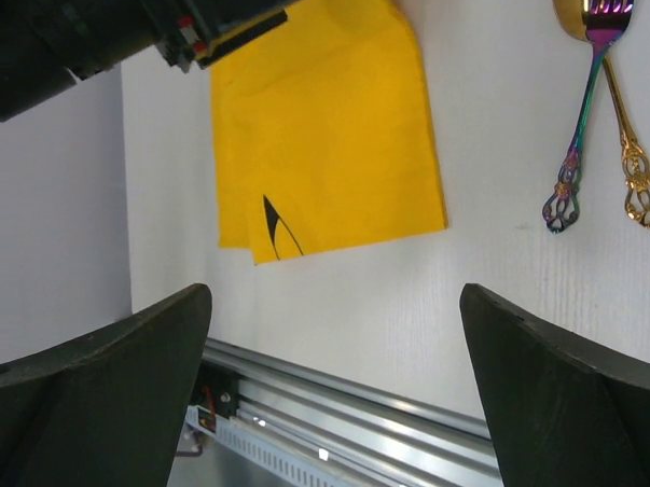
Rejecting the object shown lower in the frame, which of the gold spoon located at (648, 202) or the fork located at (609, 2) would be chosen?

the fork

If I add a logo on one half, which half keeps it off the fork located at (609, 2), left or right?

left

